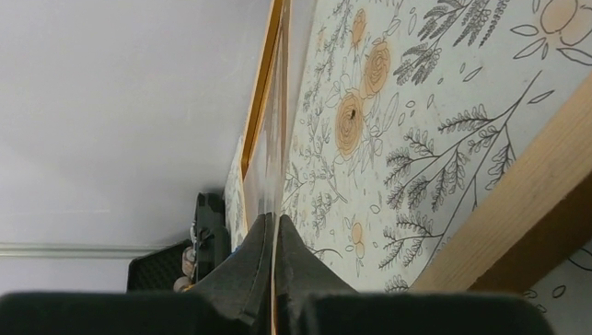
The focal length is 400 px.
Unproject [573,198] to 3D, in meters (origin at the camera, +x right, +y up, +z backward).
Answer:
(0.056, -0.006, -0.083)

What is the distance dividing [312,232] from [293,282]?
0.678ft

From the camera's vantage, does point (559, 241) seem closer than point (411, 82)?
Yes

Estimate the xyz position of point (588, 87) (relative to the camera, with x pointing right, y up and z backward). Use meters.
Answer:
(0.057, 0.015, -0.080)

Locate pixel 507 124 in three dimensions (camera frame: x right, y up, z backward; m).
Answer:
(0.065, 0.013, -0.125)

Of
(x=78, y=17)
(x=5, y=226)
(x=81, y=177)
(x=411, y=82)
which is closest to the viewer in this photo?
(x=411, y=82)

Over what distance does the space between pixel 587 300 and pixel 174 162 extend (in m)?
0.666

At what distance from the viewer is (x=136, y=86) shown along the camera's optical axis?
0.529 m

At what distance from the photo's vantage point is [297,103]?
341 mm

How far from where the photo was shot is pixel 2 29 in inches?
16.93

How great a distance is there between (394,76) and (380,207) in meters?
0.063

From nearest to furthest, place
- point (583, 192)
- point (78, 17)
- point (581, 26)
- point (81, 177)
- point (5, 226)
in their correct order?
point (583, 192)
point (581, 26)
point (78, 17)
point (81, 177)
point (5, 226)

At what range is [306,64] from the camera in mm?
329

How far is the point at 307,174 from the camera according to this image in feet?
1.011

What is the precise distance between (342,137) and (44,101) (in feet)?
1.575

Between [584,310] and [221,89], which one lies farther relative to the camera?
[221,89]

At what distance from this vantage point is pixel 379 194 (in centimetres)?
19.9

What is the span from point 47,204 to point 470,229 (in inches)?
34.52

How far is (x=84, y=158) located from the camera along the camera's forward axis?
659mm

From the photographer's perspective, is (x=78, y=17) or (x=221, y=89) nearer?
(x=78, y=17)

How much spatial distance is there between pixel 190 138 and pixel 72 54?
218mm

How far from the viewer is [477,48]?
0.140m

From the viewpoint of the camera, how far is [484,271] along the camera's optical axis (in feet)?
0.335
